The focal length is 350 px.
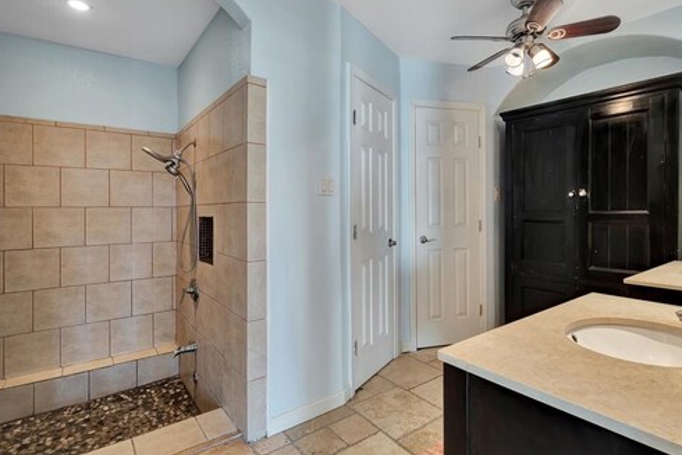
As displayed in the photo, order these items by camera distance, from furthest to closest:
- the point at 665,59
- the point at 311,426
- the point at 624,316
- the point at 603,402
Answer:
the point at 665,59
the point at 311,426
the point at 624,316
the point at 603,402

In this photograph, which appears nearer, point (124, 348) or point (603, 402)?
point (603, 402)

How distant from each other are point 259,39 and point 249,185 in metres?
0.74

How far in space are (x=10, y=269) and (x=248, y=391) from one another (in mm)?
1905

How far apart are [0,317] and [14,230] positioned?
56cm

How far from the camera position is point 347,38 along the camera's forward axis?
208cm

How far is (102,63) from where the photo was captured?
264 cm

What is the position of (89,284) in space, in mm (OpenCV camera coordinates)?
(-1802, 403, 2664)

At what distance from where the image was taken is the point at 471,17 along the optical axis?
7.05 feet

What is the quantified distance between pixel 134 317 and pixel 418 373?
2162 mm

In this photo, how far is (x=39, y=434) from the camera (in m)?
2.17

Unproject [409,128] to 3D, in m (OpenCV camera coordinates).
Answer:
(0.56, -0.79, 2.72)

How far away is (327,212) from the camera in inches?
78.3

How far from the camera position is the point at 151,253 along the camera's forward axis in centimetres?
286

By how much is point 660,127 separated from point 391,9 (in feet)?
5.78

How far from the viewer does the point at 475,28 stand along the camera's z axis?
2295 mm

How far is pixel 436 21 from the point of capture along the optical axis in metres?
2.20

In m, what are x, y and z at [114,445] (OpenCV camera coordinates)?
(-1.07, 1.04, 1.79)

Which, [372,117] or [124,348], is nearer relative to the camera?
[372,117]

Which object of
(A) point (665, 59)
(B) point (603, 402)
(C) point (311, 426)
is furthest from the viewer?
(A) point (665, 59)

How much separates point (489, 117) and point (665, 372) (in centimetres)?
263

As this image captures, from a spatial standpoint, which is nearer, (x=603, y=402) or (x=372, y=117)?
(x=603, y=402)

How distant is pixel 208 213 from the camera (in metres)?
2.26
